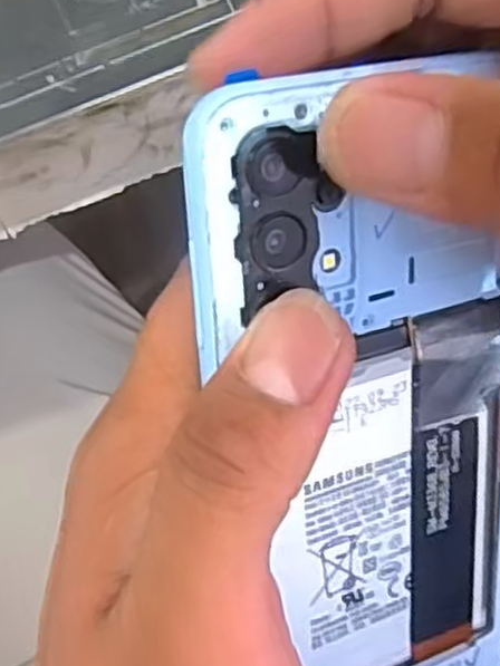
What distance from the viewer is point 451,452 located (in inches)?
7.15

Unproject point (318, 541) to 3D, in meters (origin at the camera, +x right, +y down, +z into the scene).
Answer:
(0.014, 0.043, 0.171)

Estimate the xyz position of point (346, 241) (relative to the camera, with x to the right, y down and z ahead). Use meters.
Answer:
(0.018, -0.017, 0.150)

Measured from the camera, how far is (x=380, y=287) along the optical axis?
0.518 feet

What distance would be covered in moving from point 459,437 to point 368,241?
5.5cm

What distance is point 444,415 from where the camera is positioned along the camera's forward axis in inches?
6.98

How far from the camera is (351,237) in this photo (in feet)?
0.492

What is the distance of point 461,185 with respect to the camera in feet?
0.399

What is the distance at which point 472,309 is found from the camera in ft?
0.570

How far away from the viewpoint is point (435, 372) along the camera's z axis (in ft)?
0.564

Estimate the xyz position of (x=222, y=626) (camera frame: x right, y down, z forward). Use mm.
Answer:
(-5, 45, 127)

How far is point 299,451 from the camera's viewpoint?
132mm

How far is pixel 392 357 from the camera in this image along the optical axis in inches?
6.55

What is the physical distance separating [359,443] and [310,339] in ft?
0.135
